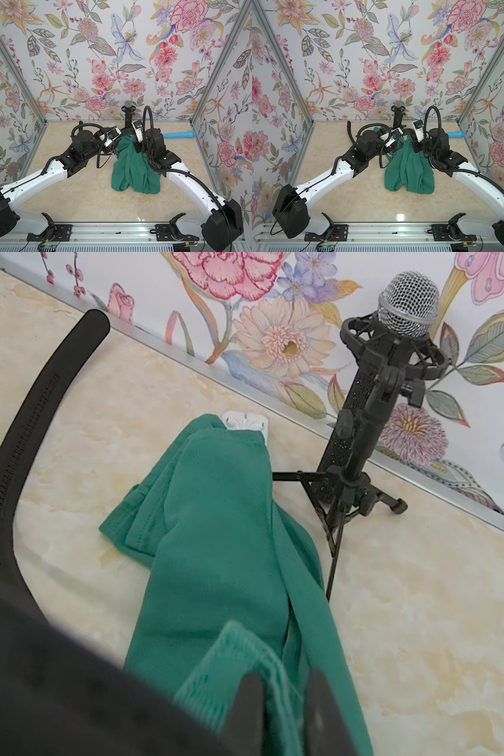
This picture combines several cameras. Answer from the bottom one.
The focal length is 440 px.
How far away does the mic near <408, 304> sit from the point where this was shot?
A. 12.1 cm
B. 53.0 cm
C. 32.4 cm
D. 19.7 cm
C
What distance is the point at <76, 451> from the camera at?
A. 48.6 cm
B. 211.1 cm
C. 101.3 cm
A
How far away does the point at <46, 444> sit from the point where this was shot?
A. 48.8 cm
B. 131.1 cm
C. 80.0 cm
A
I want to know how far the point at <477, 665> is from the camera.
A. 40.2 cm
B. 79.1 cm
A
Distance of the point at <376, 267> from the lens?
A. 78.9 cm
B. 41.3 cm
B
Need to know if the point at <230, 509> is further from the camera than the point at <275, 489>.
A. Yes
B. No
B
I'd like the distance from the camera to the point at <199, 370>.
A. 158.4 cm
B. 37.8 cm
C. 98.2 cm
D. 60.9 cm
D
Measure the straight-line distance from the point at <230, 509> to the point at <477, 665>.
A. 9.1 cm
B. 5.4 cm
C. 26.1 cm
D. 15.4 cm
C
